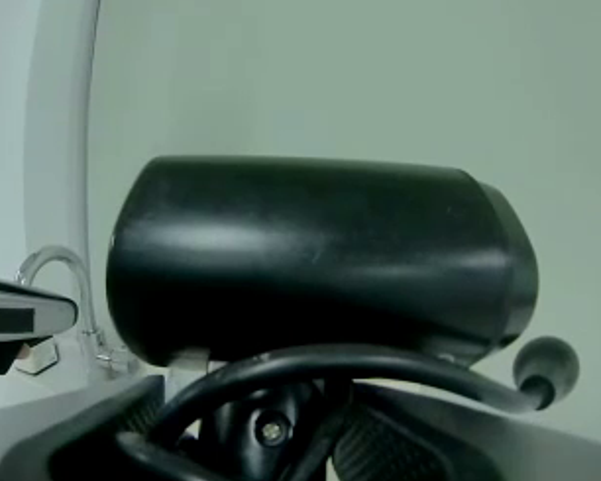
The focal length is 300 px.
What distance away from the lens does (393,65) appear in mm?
500

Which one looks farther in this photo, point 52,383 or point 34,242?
point 34,242

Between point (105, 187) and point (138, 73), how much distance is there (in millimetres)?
293

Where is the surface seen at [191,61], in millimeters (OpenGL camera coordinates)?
(-226, 394, -556)

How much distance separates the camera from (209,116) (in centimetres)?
56.0

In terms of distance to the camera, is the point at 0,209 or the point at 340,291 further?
the point at 0,209

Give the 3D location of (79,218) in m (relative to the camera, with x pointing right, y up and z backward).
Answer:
(-0.567, 0.055, -0.633)

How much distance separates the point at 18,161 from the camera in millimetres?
506

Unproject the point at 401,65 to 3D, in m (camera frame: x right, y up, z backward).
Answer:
(0.195, 0.317, -0.498)

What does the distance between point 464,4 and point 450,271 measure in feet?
2.17

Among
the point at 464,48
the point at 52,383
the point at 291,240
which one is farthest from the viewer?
the point at 464,48

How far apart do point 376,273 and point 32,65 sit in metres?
0.88

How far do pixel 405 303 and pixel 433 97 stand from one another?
1.751ft

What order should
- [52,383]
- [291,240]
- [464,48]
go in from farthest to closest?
1. [464,48]
2. [52,383]
3. [291,240]

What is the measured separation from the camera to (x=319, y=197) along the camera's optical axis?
0.10 m

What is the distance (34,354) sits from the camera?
0.41 metres

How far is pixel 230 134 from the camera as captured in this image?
21.88 inches

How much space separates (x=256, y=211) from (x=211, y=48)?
2.075ft

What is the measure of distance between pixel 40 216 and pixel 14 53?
467mm

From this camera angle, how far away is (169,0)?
0.55 meters

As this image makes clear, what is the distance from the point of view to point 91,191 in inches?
24.77

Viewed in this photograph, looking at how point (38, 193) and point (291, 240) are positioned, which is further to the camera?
point (38, 193)

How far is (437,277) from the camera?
0.298 feet
